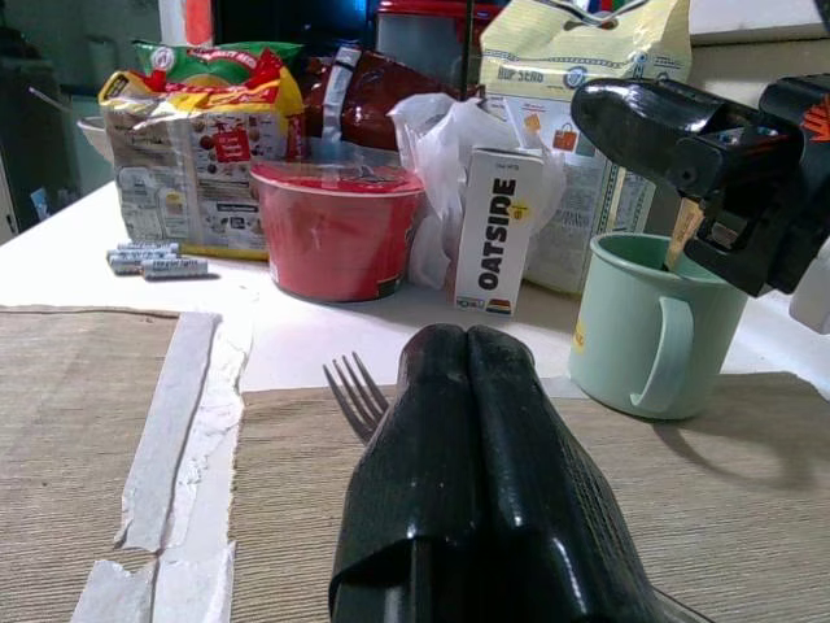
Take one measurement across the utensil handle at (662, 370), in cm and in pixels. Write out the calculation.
True size ≈ 5.7 cm
Endpoints: (650, 411), (683, 301)
Size in the image = √((683 − 650)² + (411 − 301)²) = 115 px
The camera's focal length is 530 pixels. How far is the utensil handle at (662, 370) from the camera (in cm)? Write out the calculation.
Depth = focal length × true size ÷ size in the image = 530 × 5.7 ÷ 115 = 26.3 cm
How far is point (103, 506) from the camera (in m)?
0.193
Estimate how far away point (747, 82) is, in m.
0.407
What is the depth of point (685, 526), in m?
0.211
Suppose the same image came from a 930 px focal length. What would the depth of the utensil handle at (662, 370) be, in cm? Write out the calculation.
Depth = focal length × true size ÷ size in the image = 930 × 5.7 ÷ 115 = 46.1 cm
